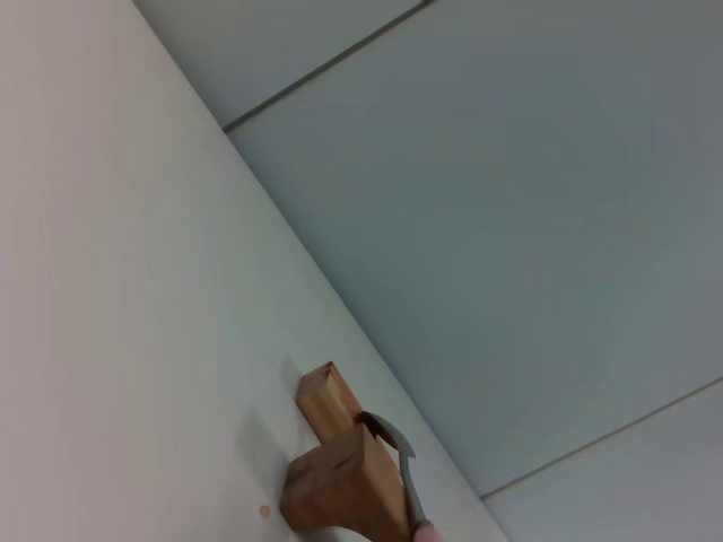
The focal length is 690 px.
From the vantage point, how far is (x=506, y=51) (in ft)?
1.440

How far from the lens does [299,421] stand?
0.258 metres

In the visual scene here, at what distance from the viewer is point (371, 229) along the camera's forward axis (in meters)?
0.487

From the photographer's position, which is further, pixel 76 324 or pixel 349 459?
pixel 349 459

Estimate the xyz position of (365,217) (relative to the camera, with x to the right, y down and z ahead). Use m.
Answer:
(0.008, -0.040, 0.482)

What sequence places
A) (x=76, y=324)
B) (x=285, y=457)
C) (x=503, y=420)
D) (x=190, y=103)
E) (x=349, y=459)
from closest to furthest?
(x=76, y=324) → (x=349, y=459) → (x=285, y=457) → (x=190, y=103) → (x=503, y=420)

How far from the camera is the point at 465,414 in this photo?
22.79 inches

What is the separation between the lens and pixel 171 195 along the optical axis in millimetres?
263

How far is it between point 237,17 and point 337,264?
17.9 centimetres

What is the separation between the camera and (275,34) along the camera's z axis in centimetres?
41.8

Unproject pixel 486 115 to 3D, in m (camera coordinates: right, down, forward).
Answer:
(0.088, -0.105, 0.457)

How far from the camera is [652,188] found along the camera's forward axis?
497mm

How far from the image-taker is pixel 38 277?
149mm

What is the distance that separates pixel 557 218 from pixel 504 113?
3.61 inches

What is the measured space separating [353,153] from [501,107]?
0.334 ft

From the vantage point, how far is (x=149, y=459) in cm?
15.0

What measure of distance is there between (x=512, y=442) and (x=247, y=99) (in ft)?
1.199

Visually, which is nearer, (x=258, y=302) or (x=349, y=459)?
(x=349, y=459)

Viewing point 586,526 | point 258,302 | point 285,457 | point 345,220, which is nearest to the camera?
point 285,457

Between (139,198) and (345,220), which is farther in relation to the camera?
(345,220)

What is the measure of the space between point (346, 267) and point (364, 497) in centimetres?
31.4

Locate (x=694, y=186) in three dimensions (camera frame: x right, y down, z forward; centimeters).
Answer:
(24.5, -6.3, 50.0)

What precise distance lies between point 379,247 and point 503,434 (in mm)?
215
